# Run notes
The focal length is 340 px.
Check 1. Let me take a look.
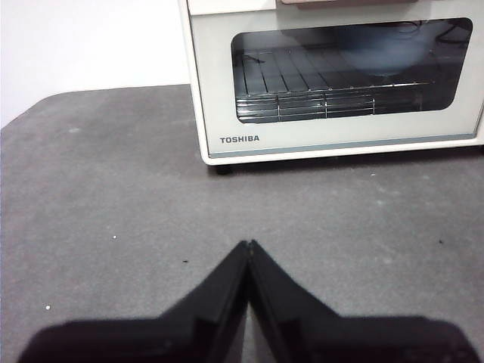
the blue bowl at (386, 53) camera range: 32.6 centimeters
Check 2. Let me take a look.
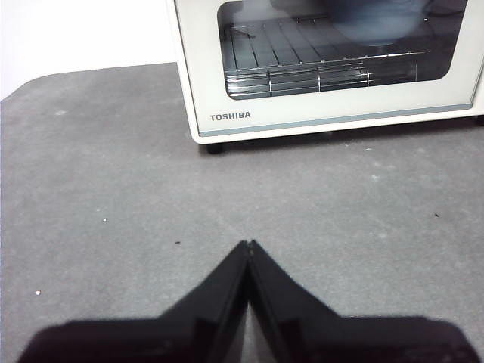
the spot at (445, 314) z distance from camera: 21.4 centimeters
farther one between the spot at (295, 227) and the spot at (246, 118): the spot at (246, 118)
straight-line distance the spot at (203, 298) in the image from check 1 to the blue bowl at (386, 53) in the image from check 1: 31.6 centimeters
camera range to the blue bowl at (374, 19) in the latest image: 31.1 centimeters
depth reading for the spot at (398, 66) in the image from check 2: 33.6 centimeters
